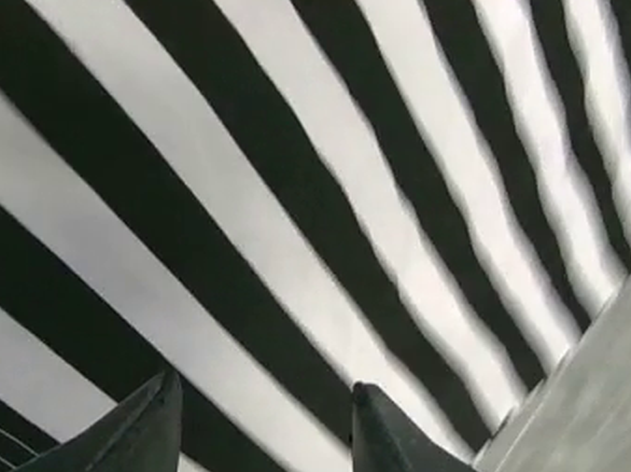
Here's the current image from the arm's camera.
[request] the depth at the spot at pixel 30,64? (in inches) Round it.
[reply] The depth is 7 inches.
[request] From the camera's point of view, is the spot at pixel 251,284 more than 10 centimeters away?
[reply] Yes.
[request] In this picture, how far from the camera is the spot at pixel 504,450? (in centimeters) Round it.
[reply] Approximately 35 centimeters.
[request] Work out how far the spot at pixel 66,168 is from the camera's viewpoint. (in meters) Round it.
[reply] Roughly 0.19 meters.
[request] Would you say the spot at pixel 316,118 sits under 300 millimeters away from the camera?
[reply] Yes.
